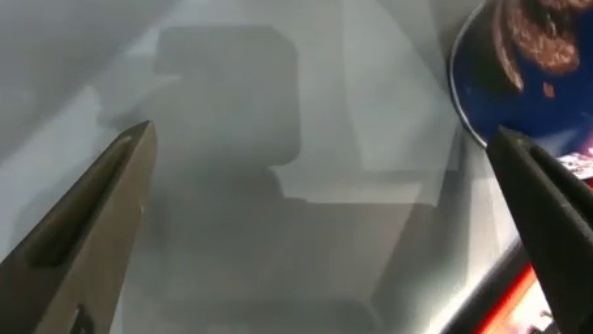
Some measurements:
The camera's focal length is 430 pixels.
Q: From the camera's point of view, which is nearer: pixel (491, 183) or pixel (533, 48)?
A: When pixel (491, 183) and pixel (533, 48) are compared by distance to the camera, the closer is pixel (533, 48).
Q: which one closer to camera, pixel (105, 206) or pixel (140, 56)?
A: Depth-wise, of pixel (105, 206) and pixel (140, 56), the nearer is pixel (105, 206).
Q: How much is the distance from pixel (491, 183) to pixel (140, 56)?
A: The distance of pixel (491, 183) from pixel (140, 56) is about 12.4 centimetres.
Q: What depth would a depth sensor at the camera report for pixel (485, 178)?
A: Pixel (485, 178) has a depth from the camera of 13.8 centimetres.
